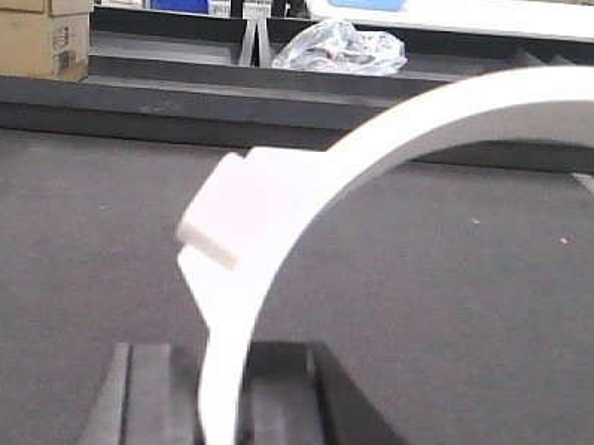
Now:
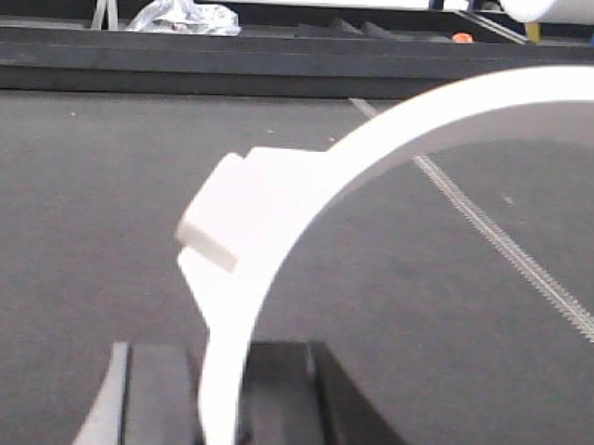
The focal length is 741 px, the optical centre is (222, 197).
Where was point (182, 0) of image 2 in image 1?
[342, 26]
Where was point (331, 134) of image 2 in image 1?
[553, 228]
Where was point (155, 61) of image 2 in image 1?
[323, 116]
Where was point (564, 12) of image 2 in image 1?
out of view
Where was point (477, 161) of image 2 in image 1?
out of view
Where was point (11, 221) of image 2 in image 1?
[144, 346]
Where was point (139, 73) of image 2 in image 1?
[302, 129]
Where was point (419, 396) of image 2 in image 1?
out of view
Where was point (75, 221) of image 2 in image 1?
hidden
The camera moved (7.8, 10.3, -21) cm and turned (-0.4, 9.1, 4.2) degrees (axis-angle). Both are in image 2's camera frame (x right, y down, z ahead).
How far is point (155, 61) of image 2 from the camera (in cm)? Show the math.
Match in image 1: (323, 116)
Lens distortion: small
With the camera's turn undone = (323, 116) rotated by (0.4, -9.1, -4.2) degrees = (198, 109)
Shift in y = 109 - 61 = 48 px
Pixels from centre = 109 - 197 = -88 px
Depth = (focal length · move down - pixels from centre · move ahead) / shift = (741 · 10.3 - (-88) · (-21)) / 48 = (7632.3 - 1848) / 48 = 5784.3 / 48 = 120.5 cm
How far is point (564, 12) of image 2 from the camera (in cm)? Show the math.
Match in image 1: out of view, so can't triangulate
Depth ≈ 169.7 cm
